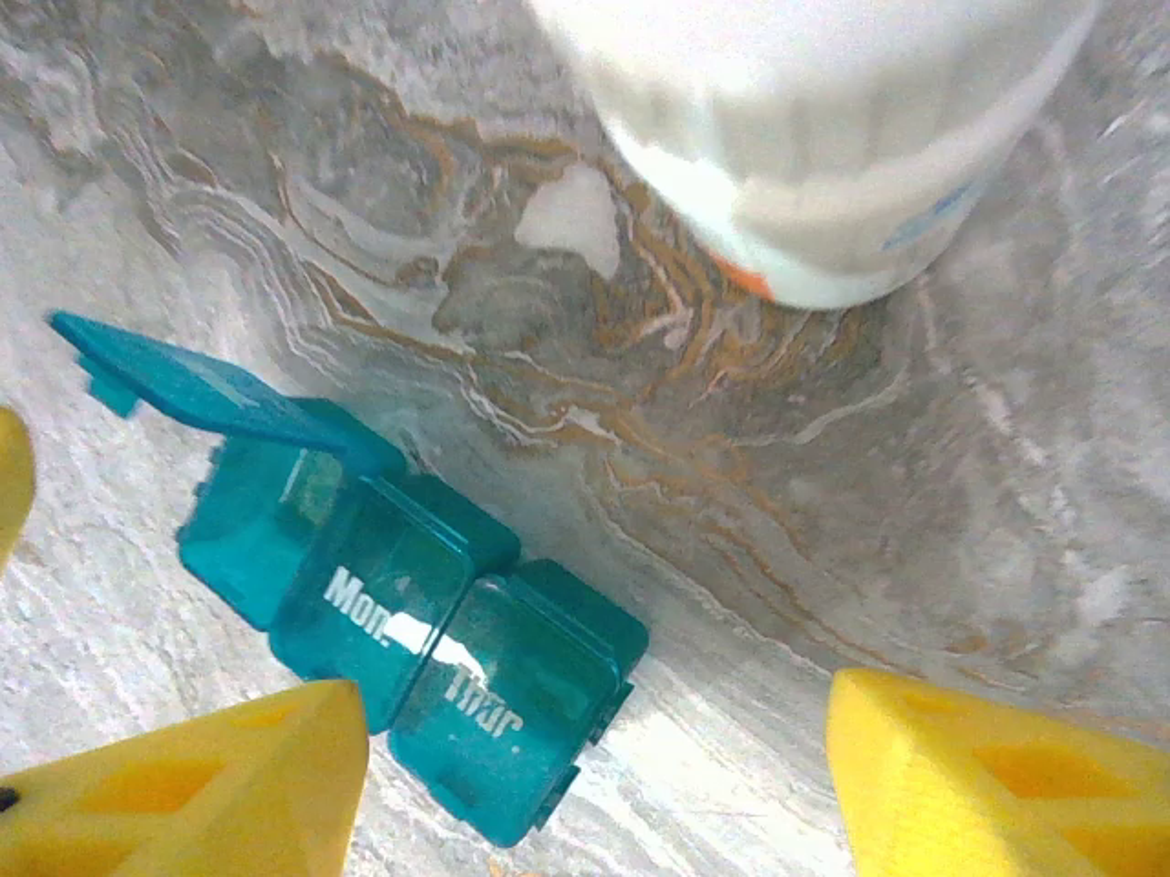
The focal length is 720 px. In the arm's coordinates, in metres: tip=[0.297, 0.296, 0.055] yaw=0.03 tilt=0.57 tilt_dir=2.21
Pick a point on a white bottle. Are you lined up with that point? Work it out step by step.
White bottle: pixel (827, 137)
Spot straight below the gripper: (640, 663)
Offset right in the image ~ 0.032 m
Offset up in the image ~ 0.053 m
Image right, in the arm's axes = (cos(yaw), sin(yaw)) = (cos(0.03), sin(0.03)) = (1.000, 0.030)
Image up, in the arm's axes = (-sin(yaw), cos(yaw)) = (-0.030, 1.000)
Move = offset right * image right + offset up * image up = 0.032 * (1.000, 0.030) + 0.053 * (-0.030, 1.000) = (0.030, 0.054) m
Goal = tip + move = (0.297, 0.296) + (0.030, 0.054) = (0.327, 0.350) m
Distance to move = sqrt(0.030**2 + 0.054**2) = 0.062 m
Lined up (within 0.02 m)? 0.062 >= 0.02, so no
